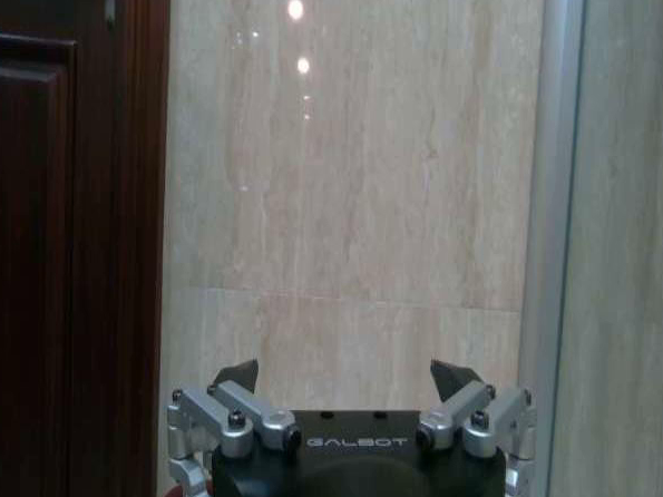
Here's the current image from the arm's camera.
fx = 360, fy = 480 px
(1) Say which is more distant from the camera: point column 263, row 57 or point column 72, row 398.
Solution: point column 72, row 398
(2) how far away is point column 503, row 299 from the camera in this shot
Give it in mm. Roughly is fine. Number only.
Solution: 508
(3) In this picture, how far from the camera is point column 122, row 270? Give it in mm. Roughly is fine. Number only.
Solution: 467
